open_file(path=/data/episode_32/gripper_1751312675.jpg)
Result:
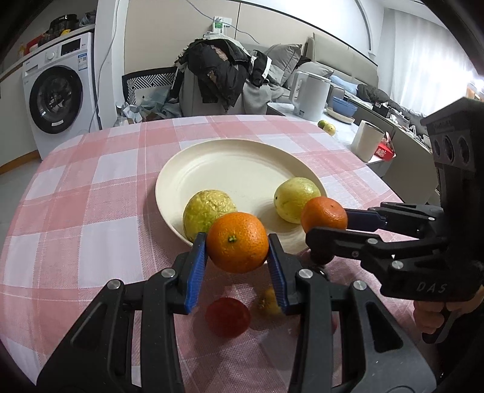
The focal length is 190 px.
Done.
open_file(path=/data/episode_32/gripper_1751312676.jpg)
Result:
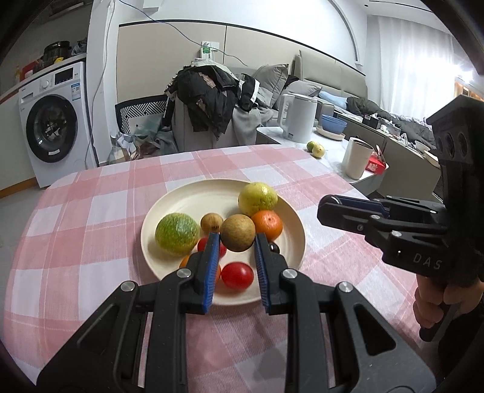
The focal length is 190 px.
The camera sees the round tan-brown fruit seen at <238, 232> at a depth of 0.118 meters.
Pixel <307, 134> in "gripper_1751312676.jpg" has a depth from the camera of 0.965 meters.
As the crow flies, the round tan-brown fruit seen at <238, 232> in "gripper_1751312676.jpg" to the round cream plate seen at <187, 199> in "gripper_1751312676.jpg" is 0.221 meters.
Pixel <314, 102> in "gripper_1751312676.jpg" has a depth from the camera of 0.859 meters.
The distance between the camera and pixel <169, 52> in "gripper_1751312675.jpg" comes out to 1.414 meters.
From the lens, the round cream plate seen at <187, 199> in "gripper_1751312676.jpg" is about 0.320 meters away.
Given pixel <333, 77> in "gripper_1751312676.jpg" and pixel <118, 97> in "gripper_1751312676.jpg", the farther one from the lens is pixel <333, 77> in "gripper_1751312676.jpg".
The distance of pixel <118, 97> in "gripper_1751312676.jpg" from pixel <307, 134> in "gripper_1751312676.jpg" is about 1.806 meters.
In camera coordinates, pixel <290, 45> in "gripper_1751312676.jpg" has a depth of 1.795 meters.
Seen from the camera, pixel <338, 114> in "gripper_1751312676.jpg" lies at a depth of 1.350 meters.
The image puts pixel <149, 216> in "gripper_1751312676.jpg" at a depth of 0.252 meters.
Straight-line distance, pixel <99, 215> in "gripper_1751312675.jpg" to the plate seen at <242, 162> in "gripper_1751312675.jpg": 0.241 meters.
